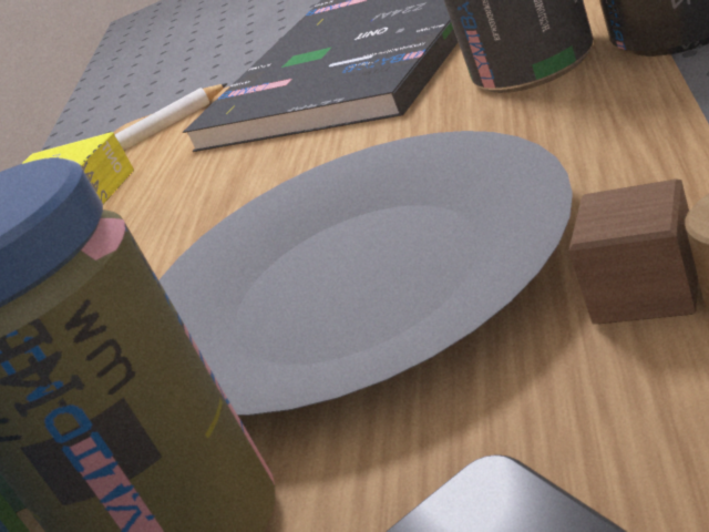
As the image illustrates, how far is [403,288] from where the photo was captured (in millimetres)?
364

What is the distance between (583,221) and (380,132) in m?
0.225

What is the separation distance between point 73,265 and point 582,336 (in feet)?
0.532

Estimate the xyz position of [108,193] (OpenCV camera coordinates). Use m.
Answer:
(-0.152, -0.045, 0.589)

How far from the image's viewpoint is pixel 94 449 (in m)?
0.240

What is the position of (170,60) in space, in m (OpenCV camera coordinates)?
(-0.160, -0.179, 0.829)

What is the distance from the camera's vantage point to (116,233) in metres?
0.244

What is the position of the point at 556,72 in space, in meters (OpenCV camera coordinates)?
(0.101, -0.096, 0.477)

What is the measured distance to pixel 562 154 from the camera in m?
0.414

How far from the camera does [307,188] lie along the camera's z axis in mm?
450

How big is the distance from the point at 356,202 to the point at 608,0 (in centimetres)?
15.6

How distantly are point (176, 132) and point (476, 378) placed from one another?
1.301 feet

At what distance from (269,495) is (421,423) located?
53 mm

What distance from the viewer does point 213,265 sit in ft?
1.394

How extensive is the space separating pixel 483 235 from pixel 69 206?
0.186 meters

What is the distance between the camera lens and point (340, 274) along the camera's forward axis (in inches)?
15.43

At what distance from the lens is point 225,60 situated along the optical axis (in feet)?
2.487

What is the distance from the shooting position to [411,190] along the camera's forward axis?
424 millimetres
